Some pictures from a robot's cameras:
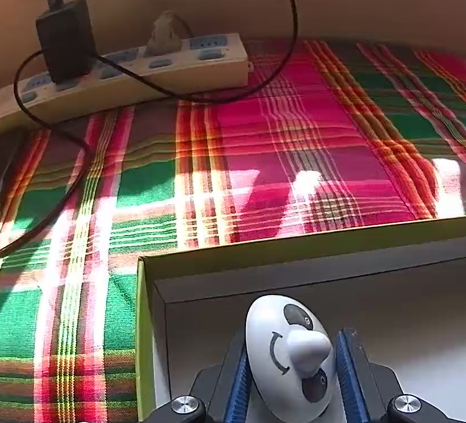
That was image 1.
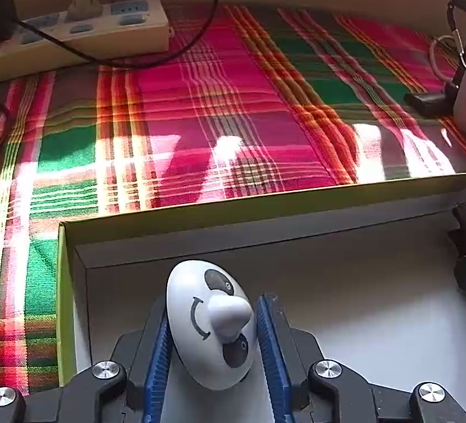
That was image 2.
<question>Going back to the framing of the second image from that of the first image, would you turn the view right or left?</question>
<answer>right</answer>
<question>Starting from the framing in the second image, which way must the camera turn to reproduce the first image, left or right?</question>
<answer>left</answer>
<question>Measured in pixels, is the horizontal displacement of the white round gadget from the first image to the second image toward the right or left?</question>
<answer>left</answer>
